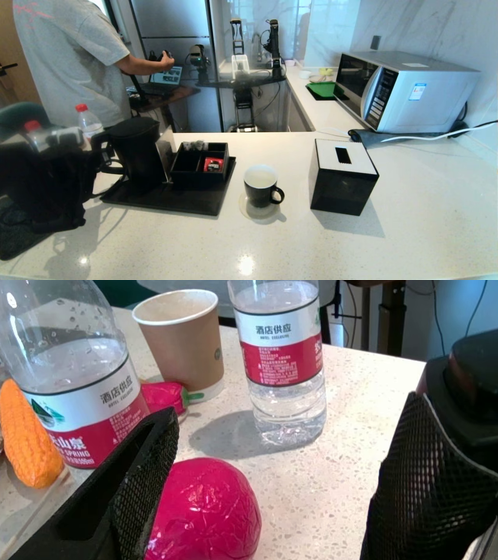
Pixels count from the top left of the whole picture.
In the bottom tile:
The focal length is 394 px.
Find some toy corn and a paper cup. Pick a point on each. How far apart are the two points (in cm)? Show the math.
Toy corn: at (26, 438), depth ≈ 32.0 cm
Paper cup: at (182, 336), depth ≈ 35.3 cm
Difference in the image plane ≈ 15.1 cm
Depth difference = 35.3 - 32.0 = 3.3 cm
Distance = √(difference in the image plane² + depth difference²) = √(15.1² + 3.3²) = 15.5 cm
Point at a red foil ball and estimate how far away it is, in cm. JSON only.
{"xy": [204, 526], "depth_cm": 20.3}
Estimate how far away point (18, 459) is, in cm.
31.4
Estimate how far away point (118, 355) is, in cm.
22.7
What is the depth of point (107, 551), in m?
0.08
